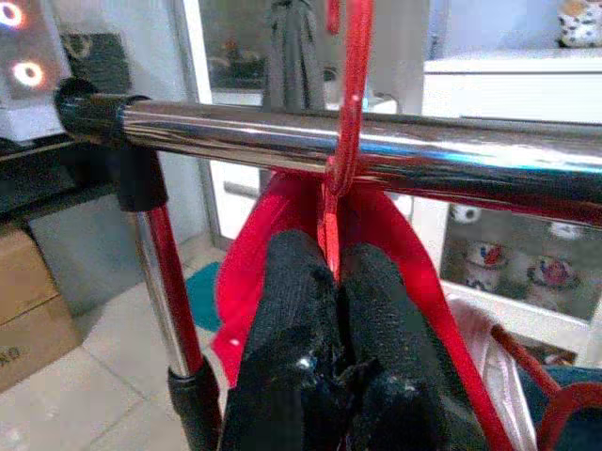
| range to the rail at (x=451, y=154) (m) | 0.106 |
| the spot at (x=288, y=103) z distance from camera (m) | 1.010 |
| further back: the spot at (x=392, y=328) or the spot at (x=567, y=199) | spot at (x=567, y=199) |
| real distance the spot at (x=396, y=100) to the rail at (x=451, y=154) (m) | 1.048 |
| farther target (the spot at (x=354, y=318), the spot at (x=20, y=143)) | spot at (x=20, y=143) |
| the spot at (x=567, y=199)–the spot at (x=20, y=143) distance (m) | 1.263 |
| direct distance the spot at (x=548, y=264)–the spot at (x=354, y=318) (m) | 0.768 |
